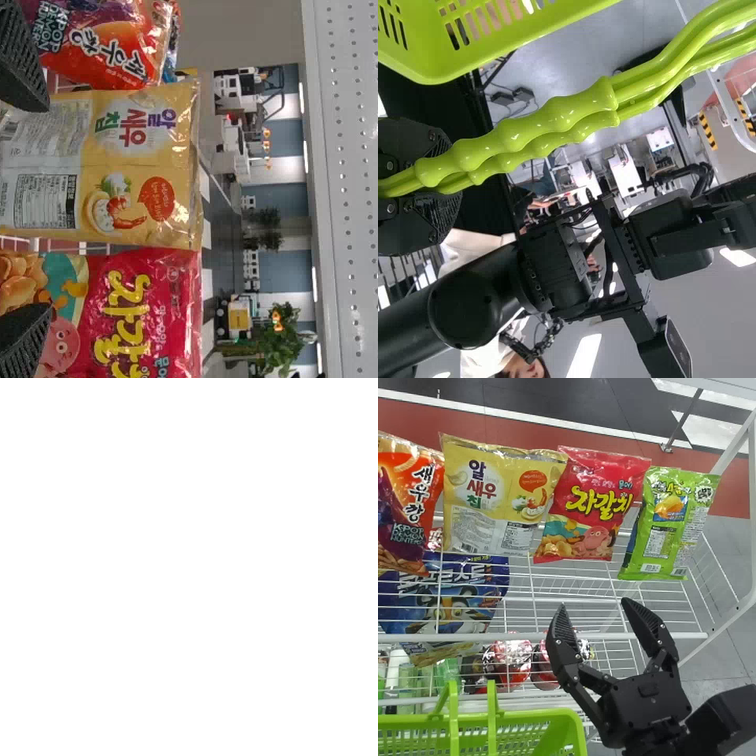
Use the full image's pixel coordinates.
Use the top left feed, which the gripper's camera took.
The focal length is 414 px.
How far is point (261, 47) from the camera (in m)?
2.260
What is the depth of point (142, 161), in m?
0.423
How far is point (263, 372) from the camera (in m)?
6.561
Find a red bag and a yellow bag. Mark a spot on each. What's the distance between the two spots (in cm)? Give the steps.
Red bag: pixel (107, 328), depth ≈ 40.3 cm
Yellow bag: pixel (95, 166), depth ≈ 42.1 cm
Gap in the image plane ≈ 16.1 cm
Depth gap = 42.1 - 40.3 = 1.8 cm
Total distance = √(gap in the image plane² + depth gap²) = √(16.1² + 1.8²) = 16.2 cm
